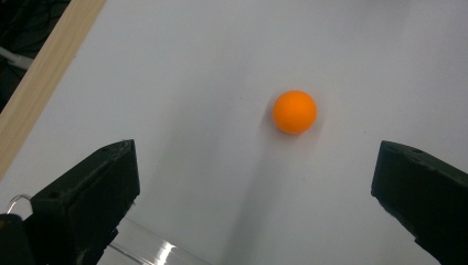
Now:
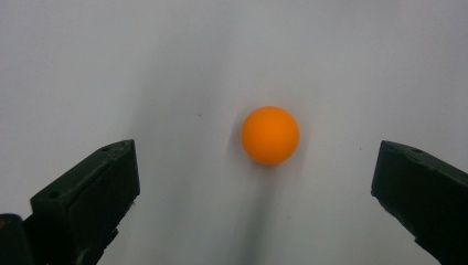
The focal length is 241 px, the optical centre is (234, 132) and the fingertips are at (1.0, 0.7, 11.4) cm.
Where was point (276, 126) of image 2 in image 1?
[299, 104]
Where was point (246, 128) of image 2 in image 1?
[277, 105]
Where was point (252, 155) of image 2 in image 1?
[279, 125]
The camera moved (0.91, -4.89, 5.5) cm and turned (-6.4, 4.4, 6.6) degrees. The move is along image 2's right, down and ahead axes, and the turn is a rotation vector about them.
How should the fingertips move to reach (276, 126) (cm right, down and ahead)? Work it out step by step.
Same point in image 1: (299, 104)
Lens distortion: small
Corrected for the turn = (299, 104) rotated by (6.4, -4.4, -6.6) degrees = (275, 71)
Parallax in y = 71 − 126 = -55 px
Pixels from centre = 71 − 132 = -61 px
Depth = (focal length × move down − pixels from centre × move ahead) / parallax = (241 × (-4.89) − (-61) × 5.5) / (-55) = (-1178.49 − (-335.5)) / (-55) = -842.99 / (-55) = 15.3 cm
Right of the camera = (x − centre x) × depth / focal length = (276 − 234) × 15.3 / 241 = 2.7 cm
Down from the camera = (y − centre y) × depth / focal length = (126 − 132) × 15.3 / 241 = -0.4 cm
From the fingertips = (right, down, depth) − fingertips = (2.7, -0.4, 15.3) − (1.0, 0.7, 11.4) = (1.7, -1.1, 3.9) cm
Between the fingers? no
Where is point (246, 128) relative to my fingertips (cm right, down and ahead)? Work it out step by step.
Same point in image 1: (277, 105)
Lens distortion: small
Corrected for the turn = (277, 105) rotated by (6.4, -4.4, -6.6) degrees = (254, 74)
Parallax in y = 74 − 128 = -54 px
Pixels from centre = 74 − 132 = -58 px
Depth = (focal length × move down − pixels from centre × move ahead) / parallax = (241 × (-4.89) − (-58) × 5.5) / (-54) = (-1178.49 − (-319)) / (-54) = -859.49 / (-54) = 15.9 cm
Right of the camera = (x − centre x) × depth / focal length = (246 − 234) × 15.9 / 241 = 0.8 cm
Down from the camera = (y − centre y) × depth / focal length = (128 − 132) × 15.9 / 241 = -0.3 cm
From the fingertips = (right, down, depth) − fingertips = (0.8, -0.3, 15.9) − (1.0, 0.7, 11.4) = (-0.2, -1.0, 4.5) cm
Between the fingers? no
